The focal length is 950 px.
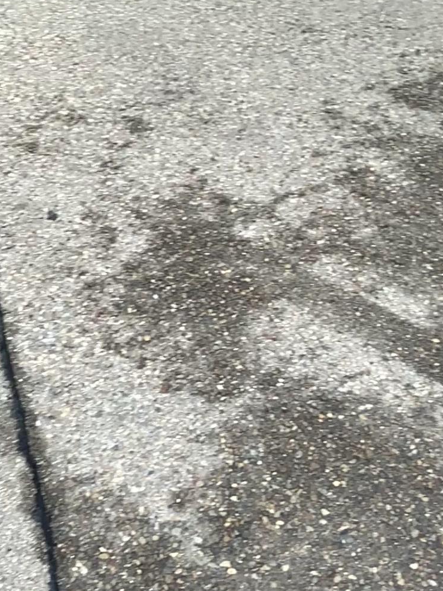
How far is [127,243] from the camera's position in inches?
96.7

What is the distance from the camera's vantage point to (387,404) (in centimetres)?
197

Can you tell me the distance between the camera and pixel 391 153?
9.05 ft

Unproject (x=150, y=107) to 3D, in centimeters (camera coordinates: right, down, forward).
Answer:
(-23, -60, 304)

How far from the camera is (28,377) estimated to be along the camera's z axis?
208 centimetres

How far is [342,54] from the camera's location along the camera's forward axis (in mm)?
3291

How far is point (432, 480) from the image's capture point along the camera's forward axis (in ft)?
5.92

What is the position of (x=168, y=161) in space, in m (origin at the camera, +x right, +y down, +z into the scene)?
(-0.16, -0.39, 2.77)

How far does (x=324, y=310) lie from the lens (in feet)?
7.26

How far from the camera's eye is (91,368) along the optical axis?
6.85 feet

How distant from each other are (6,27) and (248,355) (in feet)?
6.82

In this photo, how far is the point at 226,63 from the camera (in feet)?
10.7

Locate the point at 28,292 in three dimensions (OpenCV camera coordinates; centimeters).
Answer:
(-47, -1, 231)
